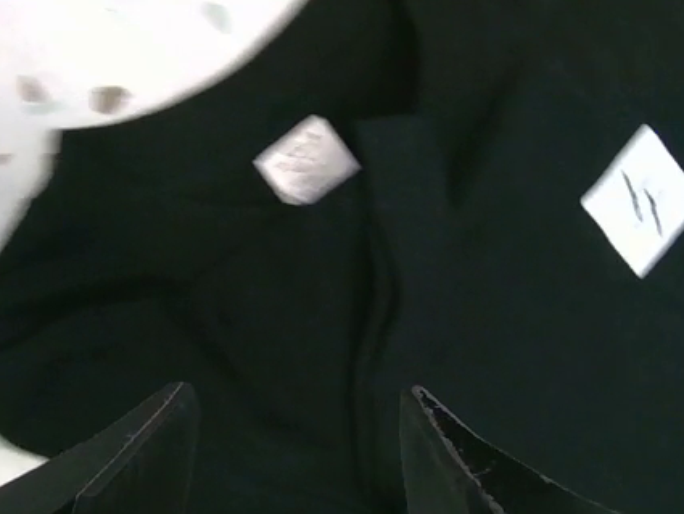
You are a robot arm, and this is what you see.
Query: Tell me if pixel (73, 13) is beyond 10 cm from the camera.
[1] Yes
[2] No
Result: 1
